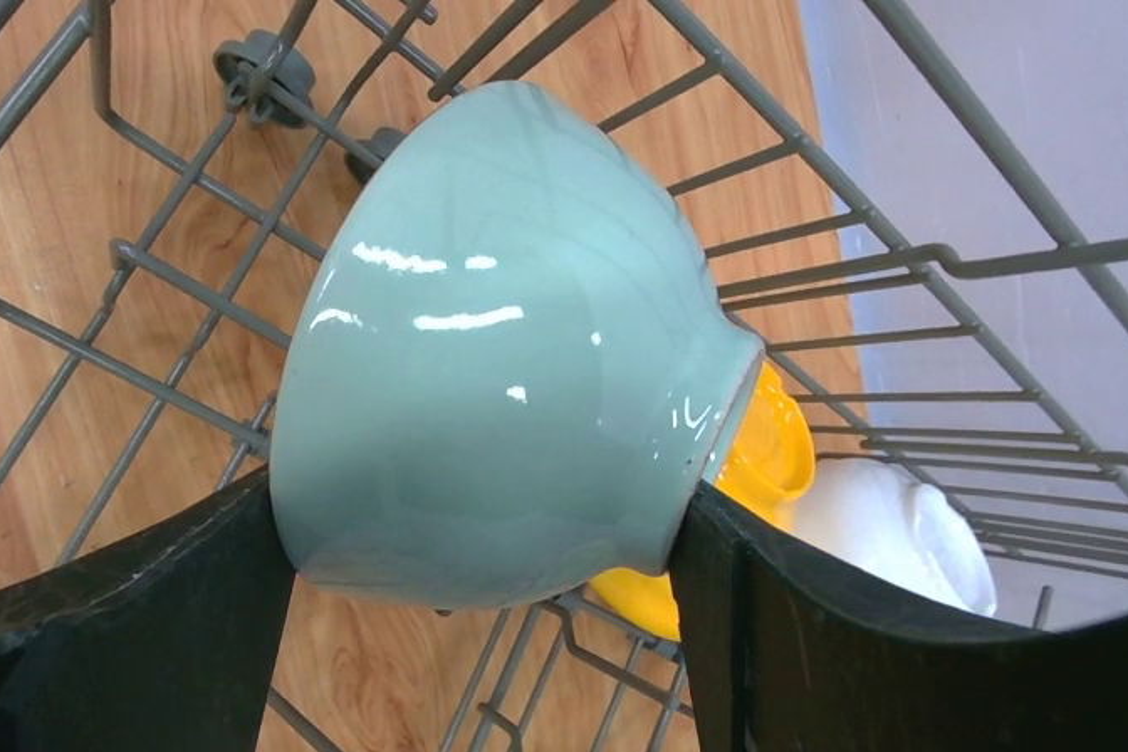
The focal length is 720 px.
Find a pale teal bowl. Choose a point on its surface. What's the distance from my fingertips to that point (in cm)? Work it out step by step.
Where the fingertips would meet: at (482, 485), depth ≈ 14.9 cm
Pale teal bowl: at (496, 351), depth ≈ 10.9 cm
Forward = object depth − fingertip depth = 10.9 − 14.9 = -4.0 cm
Right of the fingertips ≈ 0.4 cm
Down from the fingertips ≈ -2.5 cm
Total distance = √(forward² + right² + down²) = √((-4.0)² + 0.4² + (-2.5)²) = 4.7 cm
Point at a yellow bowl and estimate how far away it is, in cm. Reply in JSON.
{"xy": [774, 447], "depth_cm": 24.4}
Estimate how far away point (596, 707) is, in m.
0.341
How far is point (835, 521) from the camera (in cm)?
28.5
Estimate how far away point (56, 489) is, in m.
0.232
